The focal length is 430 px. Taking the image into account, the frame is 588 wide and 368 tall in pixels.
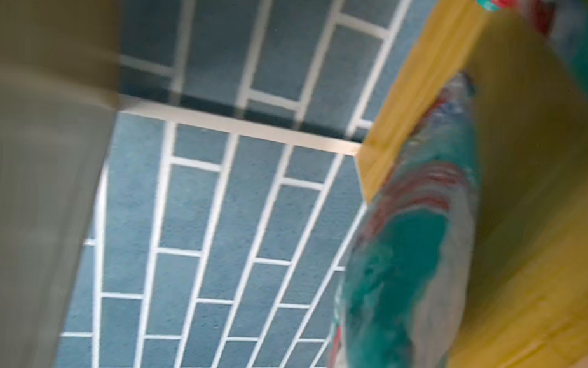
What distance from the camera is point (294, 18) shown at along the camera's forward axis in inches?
10.93

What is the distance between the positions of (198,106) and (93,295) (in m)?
0.214

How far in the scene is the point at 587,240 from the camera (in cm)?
12.7

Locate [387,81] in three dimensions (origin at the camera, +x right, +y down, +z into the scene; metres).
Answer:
(0.070, -0.068, 0.308)

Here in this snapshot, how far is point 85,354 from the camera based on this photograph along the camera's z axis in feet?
1.542

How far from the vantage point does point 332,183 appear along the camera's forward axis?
1.201 feet

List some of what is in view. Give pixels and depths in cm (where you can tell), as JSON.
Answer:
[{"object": "teal candy packet", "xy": [399, 293]}, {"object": "shelf", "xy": [552, 242], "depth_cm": 14.0}]

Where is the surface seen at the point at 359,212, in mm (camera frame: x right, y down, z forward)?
(63, 26, 389)

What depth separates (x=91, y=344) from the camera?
1.504 ft

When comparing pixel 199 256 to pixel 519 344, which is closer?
pixel 519 344

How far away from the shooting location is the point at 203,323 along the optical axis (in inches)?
18.26

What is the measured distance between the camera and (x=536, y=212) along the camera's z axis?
0.486 feet

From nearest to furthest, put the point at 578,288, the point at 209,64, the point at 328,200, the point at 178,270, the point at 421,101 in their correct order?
the point at 578,288 < the point at 421,101 < the point at 209,64 < the point at 328,200 < the point at 178,270

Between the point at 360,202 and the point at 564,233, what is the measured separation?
0.817 ft

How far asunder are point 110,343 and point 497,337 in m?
0.417

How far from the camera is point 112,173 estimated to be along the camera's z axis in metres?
0.337

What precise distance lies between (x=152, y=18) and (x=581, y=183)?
0.241 metres

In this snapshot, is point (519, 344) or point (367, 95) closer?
point (519, 344)
